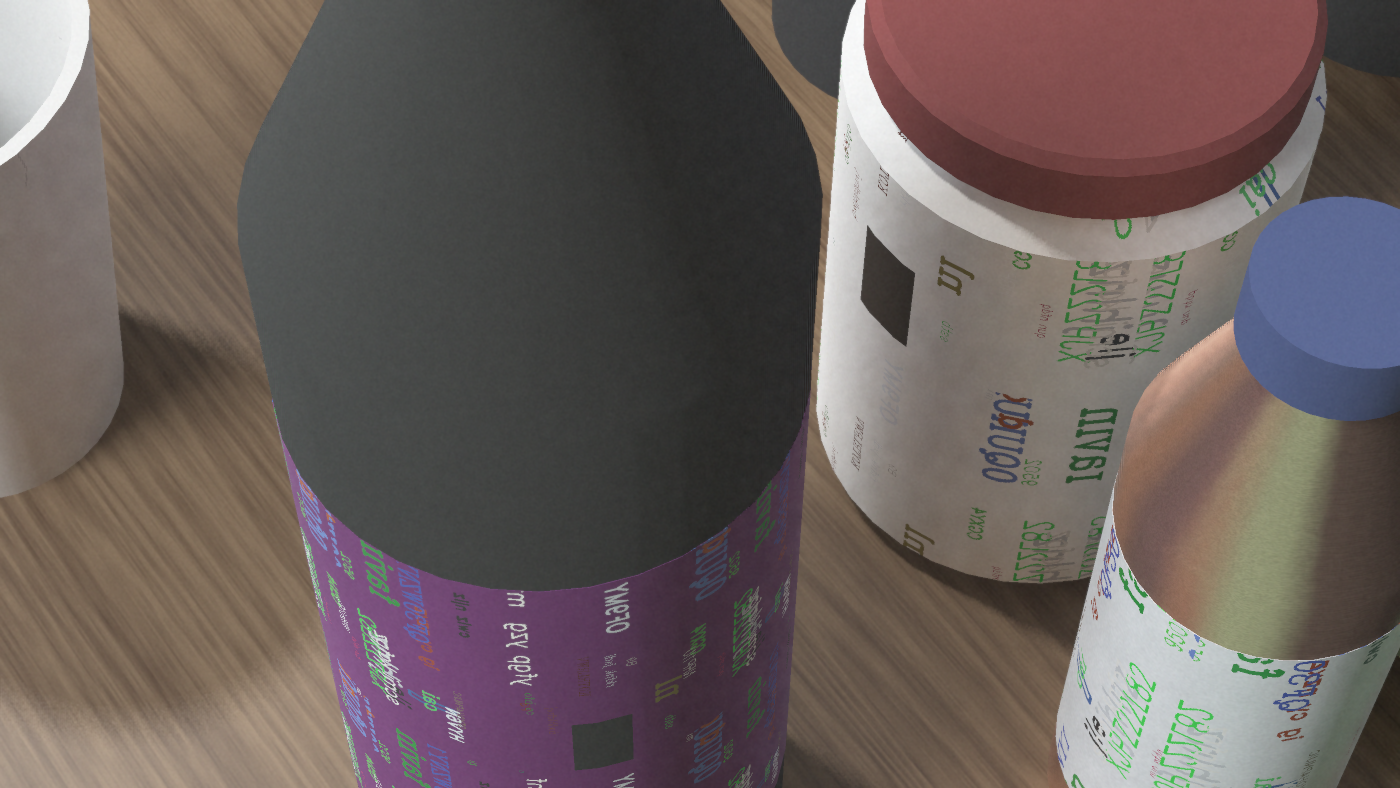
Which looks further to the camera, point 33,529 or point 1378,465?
point 33,529

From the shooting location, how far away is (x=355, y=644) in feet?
1.315

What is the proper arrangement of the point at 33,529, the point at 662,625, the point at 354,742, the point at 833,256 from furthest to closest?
the point at 33,529, the point at 833,256, the point at 354,742, the point at 662,625

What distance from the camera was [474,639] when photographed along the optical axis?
37.6 cm

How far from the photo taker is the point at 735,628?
0.396 m

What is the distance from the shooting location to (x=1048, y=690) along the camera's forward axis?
0.524 m

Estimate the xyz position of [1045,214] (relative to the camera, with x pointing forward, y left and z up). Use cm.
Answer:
(44.4, -5.6, 2.9)

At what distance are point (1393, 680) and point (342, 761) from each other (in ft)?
0.662

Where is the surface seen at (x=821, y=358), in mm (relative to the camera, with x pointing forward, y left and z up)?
(536, -24, 7)

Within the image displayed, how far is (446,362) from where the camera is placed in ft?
1.078

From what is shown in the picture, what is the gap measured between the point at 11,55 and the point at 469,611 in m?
0.204

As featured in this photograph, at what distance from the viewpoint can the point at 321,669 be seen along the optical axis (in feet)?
1.726

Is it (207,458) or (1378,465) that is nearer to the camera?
(1378,465)

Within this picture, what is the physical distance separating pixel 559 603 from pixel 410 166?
75 mm

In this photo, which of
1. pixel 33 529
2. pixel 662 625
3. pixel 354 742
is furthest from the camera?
pixel 33 529

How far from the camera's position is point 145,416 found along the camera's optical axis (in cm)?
55.8

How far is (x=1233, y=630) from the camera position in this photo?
1.371 feet

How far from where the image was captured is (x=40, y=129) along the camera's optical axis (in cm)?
46.3

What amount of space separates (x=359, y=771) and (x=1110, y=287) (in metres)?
0.148

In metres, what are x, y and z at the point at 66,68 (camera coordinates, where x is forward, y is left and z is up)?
(0.471, 0.109, 0.056)

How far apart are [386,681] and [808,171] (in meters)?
0.105

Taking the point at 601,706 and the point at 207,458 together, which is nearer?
the point at 601,706

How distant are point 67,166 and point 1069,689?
199 mm
